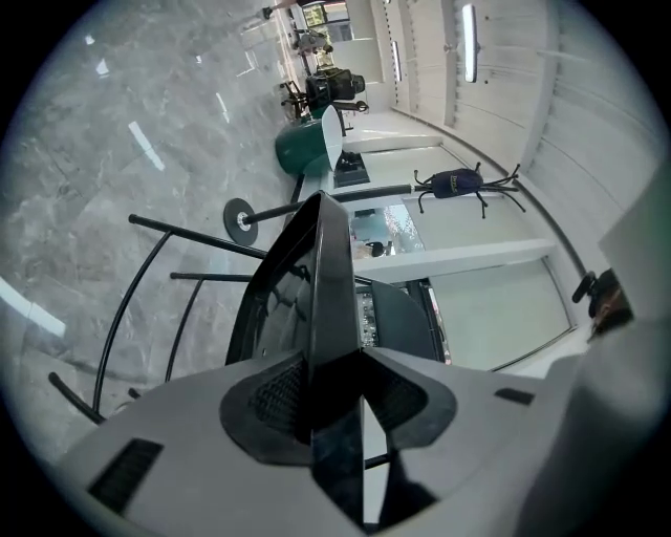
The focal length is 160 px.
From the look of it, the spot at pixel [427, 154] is 7.2 ft from the camera.
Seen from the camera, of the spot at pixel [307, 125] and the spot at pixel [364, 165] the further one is the spot at pixel [364, 165].
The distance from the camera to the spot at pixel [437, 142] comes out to 7.5 ft.
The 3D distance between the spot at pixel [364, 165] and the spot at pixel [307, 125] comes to 4.3 ft.
